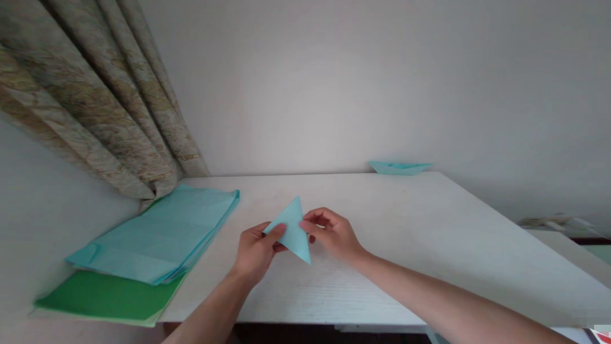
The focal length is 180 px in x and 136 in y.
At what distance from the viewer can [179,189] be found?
520 millimetres

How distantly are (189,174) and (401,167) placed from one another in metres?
0.723

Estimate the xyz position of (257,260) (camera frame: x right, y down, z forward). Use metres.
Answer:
(-0.071, 0.173, 0.261)

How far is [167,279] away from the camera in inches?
11.67

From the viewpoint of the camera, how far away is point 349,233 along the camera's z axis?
0.980 ft

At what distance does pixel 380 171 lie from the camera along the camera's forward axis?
2.062ft

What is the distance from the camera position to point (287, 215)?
1.076 feet

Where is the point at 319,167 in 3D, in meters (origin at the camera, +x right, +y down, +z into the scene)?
(0.048, -0.024, 0.651)

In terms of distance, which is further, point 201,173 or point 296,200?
point 201,173

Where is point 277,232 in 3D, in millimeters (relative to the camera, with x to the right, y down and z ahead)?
(-49, 139, 307)

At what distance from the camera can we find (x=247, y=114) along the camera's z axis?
63.3 cm

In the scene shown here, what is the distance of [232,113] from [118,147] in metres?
0.404

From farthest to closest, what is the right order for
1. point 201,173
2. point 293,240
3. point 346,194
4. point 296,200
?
1. point 201,173
2. point 346,194
3. point 296,200
4. point 293,240

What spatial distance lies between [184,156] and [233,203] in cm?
25.3

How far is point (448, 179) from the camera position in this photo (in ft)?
1.930

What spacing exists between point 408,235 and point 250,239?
325 millimetres

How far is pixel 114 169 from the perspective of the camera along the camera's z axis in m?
0.313

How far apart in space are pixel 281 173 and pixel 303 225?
1.331 feet

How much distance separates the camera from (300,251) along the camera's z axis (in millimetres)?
301

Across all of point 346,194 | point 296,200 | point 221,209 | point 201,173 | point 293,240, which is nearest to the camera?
point 293,240

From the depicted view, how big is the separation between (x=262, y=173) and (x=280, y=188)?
18.5 cm

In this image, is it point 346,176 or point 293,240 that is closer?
point 293,240

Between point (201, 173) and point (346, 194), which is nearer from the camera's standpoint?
point (346, 194)
